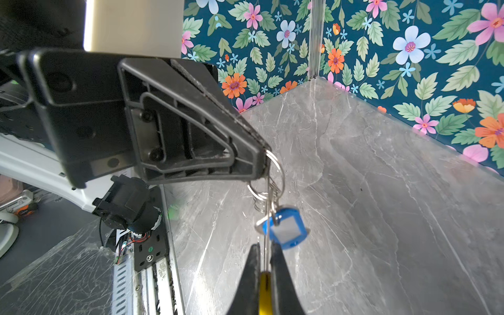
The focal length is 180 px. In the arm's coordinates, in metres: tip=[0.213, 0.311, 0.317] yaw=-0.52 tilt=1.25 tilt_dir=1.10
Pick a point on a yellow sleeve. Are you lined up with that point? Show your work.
Yellow sleeve: pixel (264, 289)
Where the gripper would land if lowered vertically: (287, 310)
Offset right in the picture ≈ 0.005 m (as if seen from straight overhead; perspective puts the point's pixel left of the landing spot)
Offset up in the picture ≈ -0.018 m (as if seen from straight overhead; perspective puts the point's pixel above the landing spot)
Picture right, in the arm's axes = (cos(yaw), sin(yaw)) = (cos(-0.52), sin(-0.52)) = (0.868, -0.497)
Picture up, in the arm's axes = (-sin(yaw), cos(yaw)) = (0.497, 0.868)
Move = offset right × picture right + offset up × picture up = 0.005 × (0.868, -0.497) + (-0.018) × (0.497, 0.868) = (-0.005, -0.018) m
New position = tip + move = (0.213, 0.311) + (-0.005, -0.018) = (0.208, 0.293) m
Distance to move = √((-0.005)² + (-0.018)²) = 0.019 m
Lined up (within 0.02 m)? 0.019 < 0.02, so yes
